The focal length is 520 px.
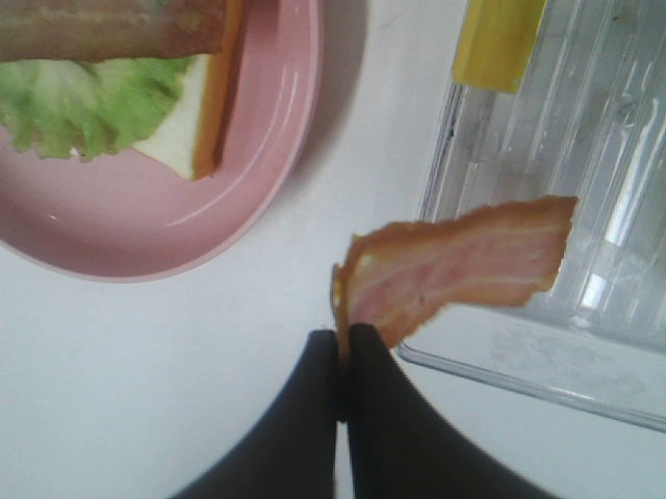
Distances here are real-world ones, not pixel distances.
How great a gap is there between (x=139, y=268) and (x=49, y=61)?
0.092 metres

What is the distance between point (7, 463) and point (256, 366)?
19.0cm

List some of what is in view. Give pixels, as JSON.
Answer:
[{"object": "yellow cheese slice", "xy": [500, 42]}]

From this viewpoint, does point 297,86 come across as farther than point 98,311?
No

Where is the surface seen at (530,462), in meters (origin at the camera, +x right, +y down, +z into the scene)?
(0.092, 0.108, 0.245)

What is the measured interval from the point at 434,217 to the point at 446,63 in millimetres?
62

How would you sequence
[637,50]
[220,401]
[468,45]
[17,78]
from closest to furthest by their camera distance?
1. [468,45]
2. [637,50]
3. [17,78]
4. [220,401]

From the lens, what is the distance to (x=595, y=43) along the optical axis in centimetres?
19.0

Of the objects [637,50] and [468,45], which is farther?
[637,50]

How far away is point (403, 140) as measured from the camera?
0.216m

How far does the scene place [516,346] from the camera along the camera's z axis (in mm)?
231

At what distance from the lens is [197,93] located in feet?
0.667

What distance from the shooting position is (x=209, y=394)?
0.903ft

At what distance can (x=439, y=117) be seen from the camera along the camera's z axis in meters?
0.210

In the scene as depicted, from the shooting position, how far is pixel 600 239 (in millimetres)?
210

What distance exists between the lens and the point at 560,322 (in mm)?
224

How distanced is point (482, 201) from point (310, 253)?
7.9 cm

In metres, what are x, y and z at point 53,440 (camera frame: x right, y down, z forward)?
(-0.165, 0.124, 0.310)
